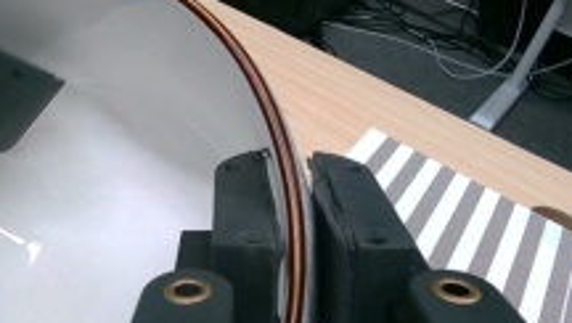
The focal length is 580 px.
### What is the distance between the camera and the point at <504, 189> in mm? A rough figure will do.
433 mm

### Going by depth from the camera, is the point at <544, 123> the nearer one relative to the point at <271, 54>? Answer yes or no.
no

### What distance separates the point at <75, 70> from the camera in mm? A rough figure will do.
116 mm

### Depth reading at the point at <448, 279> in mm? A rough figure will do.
72 mm

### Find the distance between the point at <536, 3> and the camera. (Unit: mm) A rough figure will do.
1912 mm

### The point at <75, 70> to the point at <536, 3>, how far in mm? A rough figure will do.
2041 mm

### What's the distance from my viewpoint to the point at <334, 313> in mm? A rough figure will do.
78 mm

